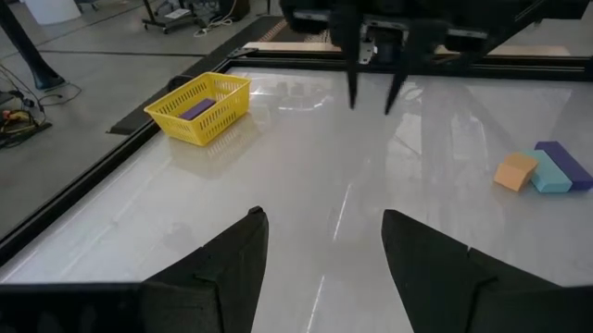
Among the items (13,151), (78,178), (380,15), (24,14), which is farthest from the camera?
(24,14)

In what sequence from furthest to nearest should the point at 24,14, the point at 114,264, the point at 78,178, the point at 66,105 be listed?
the point at 24,14 > the point at 66,105 > the point at 78,178 > the point at 114,264

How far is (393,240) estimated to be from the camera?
96 mm

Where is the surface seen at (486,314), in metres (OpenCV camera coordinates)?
(0.035, 0.027, 0.056)

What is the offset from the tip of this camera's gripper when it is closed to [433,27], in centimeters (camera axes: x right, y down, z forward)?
(9.6, -13.2, 12.7)

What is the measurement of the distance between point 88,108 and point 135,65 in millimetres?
904

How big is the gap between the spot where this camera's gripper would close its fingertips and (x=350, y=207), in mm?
254

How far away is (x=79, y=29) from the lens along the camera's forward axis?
456.8 centimetres

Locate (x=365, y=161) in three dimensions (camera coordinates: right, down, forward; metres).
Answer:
(0.092, -0.011, 0.417)

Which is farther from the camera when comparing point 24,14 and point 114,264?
point 24,14

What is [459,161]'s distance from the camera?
1.305 feet

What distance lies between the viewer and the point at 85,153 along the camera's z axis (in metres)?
2.061

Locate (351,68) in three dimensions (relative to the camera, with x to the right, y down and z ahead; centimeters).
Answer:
(4.6, -8.8, 26.3)

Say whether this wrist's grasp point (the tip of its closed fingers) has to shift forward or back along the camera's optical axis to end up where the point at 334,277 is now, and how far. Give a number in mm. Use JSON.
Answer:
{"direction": "forward", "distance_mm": 181}

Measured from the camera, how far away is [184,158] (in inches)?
18.25

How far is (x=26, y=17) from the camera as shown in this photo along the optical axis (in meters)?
4.764

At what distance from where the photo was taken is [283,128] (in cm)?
49.9

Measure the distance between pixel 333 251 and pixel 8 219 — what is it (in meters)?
2.112

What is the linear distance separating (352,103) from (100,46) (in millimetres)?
4716

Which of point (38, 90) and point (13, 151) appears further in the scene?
point (38, 90)

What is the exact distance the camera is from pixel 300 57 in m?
0.697

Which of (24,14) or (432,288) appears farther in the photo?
(24,14)

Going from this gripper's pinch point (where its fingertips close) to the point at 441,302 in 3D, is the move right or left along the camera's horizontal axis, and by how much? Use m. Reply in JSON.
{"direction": "right", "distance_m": 0.023}

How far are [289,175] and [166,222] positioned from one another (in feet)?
0.547

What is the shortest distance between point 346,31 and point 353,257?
0.214 meters

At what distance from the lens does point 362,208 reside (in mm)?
353

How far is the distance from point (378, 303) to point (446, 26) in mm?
241
